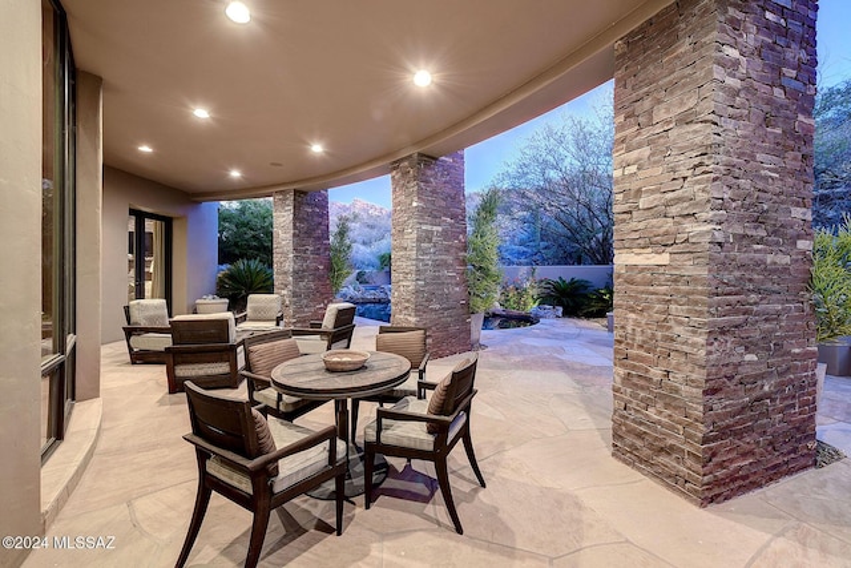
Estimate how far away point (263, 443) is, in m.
1.535
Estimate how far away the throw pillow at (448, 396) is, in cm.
192.1
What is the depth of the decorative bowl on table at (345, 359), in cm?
235.4
